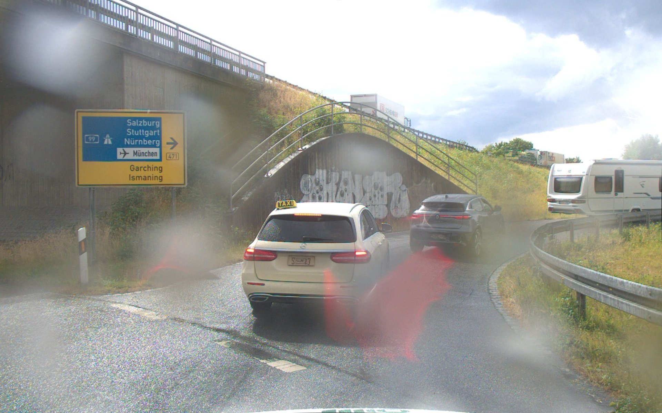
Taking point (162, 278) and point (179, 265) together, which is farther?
point (179, 265)

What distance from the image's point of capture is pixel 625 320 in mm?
6976

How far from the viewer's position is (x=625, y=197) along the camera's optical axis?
78.3 ft

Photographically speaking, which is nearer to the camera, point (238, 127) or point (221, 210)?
point (221, 210)

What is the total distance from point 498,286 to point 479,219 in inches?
176

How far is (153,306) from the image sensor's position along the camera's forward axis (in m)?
8.28

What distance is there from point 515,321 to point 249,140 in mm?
14547

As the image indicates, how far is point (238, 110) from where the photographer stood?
78.4ft

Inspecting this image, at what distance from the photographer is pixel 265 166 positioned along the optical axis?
1983 cm

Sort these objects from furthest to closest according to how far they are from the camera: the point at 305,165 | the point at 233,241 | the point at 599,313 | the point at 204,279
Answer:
the point at 305,165, the point at 233,241, the point at 204,279, the point at 599,313

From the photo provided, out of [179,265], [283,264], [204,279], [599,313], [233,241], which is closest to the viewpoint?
[283,264]

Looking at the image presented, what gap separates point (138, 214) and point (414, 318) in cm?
1171

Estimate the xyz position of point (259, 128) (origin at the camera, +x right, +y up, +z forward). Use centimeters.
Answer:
(-298, 273, 2145)

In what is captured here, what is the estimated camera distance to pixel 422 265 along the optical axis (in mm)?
14125

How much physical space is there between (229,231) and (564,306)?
1157cm

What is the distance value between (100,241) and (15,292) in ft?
15.9

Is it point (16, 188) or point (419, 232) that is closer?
point (419, 232)

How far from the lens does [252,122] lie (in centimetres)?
2323

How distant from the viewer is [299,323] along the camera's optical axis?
265 inches

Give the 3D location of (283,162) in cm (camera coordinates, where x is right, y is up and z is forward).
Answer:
(-184, 136, 1950)

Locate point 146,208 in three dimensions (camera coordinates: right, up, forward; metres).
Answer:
(-5.90, -0.17, 17.26)

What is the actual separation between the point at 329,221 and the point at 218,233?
34.1ft

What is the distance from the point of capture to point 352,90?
159 feet
